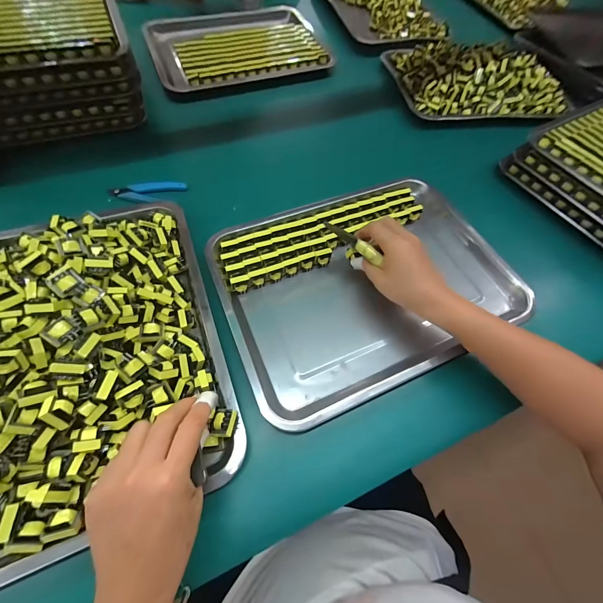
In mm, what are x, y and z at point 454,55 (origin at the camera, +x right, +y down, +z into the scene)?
(334, -536, 609)

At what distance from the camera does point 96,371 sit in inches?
11.09

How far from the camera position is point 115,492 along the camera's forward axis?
0.191 m

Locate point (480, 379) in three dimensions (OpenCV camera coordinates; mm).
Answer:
(201, 88, 315)

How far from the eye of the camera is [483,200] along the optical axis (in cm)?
59.3

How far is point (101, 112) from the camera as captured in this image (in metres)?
0.493

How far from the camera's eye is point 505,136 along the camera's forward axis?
0.519 m

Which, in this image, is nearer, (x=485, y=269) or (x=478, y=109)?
(x=485, y=269)

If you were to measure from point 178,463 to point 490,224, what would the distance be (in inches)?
27.12

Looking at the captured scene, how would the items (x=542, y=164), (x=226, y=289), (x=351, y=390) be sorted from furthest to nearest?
(x=542, y=164) → (x=226, y=289) → (x=351, y=390)

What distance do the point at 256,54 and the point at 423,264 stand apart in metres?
0.656

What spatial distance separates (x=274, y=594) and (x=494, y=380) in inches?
13.43

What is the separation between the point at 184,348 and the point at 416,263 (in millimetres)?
281

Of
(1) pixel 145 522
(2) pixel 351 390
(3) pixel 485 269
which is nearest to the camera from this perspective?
(1) pixel 145 522

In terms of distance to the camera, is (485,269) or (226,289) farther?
(485,269)

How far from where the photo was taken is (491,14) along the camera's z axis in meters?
0.869

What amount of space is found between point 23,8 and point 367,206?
64.8 cm

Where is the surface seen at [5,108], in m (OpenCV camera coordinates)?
(-0.468, -0.306, 0.443)

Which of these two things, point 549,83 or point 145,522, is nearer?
point 145,522

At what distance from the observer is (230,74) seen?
0.608 metres

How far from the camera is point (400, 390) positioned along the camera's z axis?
12.62 inches

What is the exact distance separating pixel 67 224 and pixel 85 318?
0.537 feet

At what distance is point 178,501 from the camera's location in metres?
0.196
